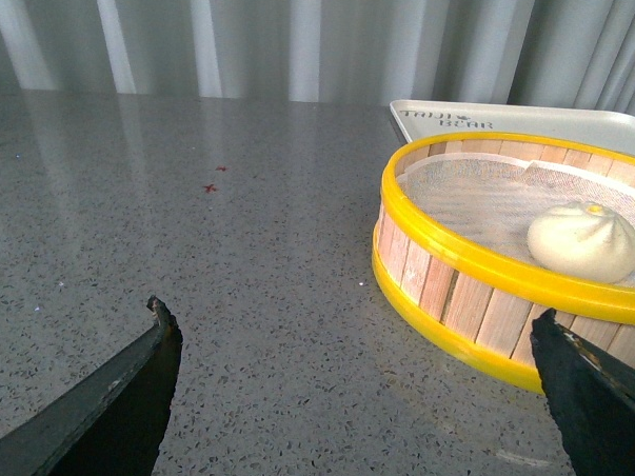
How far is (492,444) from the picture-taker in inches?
7.32

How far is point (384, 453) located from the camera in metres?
0.180

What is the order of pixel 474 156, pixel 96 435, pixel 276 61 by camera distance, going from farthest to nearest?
pixel 276 61, pixel 474 156, pixel 96 435

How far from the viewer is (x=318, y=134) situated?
0.549m

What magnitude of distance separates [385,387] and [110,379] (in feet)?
0.530

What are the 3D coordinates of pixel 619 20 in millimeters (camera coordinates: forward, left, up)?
(622, -446, 321)

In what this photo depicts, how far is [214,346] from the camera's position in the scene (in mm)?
228

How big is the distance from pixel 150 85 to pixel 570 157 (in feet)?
2.019

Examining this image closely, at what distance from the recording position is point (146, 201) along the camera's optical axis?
0.368 m

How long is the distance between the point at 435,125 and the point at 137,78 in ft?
1.545

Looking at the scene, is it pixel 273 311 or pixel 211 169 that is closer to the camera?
pixel 273 311

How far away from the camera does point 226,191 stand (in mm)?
391

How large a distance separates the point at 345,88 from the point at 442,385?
590mm

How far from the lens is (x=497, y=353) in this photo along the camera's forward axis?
0.697 ft

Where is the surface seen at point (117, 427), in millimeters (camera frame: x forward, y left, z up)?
(72, 35, -33)

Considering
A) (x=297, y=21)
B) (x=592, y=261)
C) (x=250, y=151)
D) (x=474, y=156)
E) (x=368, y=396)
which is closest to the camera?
(x=368, y=396)

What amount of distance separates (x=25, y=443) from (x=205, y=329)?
18.1 cm

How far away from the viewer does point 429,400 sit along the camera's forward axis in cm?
20.4

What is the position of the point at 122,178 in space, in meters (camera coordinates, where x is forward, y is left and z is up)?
(0.406, 0.189, 0.058)

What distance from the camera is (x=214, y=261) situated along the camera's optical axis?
29.5 cm

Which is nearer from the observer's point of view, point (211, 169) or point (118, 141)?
point (211, 169)

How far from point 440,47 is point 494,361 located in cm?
59.5

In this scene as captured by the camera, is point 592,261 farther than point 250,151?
No
